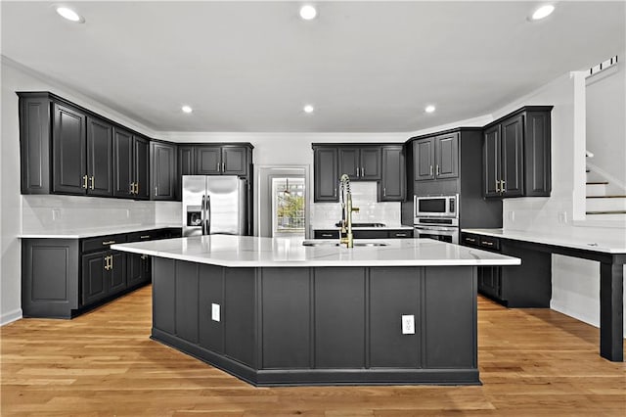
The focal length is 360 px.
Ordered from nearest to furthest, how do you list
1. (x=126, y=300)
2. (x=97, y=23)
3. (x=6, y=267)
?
(x=97, y=23) → (x=6, y=267) → (x=126, y=300)

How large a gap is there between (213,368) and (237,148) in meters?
4.22

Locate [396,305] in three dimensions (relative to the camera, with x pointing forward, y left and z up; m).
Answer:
(2.46, -0.57, -0.66)

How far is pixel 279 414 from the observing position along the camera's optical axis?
2094 millimetres

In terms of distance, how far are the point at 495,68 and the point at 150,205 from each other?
18.6 ft

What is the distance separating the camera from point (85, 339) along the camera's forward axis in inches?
130

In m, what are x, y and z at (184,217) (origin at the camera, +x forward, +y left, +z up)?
(5.82, 2.06, -0.15)

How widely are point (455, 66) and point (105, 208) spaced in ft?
16.2

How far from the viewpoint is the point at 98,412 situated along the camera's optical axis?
212 cm

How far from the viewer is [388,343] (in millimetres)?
2459

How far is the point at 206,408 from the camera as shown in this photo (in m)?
2.16

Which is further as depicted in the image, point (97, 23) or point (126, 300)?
point (126, 300)

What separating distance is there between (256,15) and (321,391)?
8.69 feet

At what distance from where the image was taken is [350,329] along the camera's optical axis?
246cm

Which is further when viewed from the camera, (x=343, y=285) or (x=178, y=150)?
(x=178, y=150)

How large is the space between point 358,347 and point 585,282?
9.42ft

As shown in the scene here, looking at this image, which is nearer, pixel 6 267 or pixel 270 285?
pixel 270 285

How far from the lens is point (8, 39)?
3.05 m

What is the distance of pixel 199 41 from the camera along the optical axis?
303 cm

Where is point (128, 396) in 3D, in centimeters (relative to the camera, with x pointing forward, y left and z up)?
(229, 116, -119)

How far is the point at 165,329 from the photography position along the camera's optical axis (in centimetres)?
317

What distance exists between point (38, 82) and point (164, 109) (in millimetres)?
1446

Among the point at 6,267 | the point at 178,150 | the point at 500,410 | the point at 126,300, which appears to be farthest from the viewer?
the point at 178,150
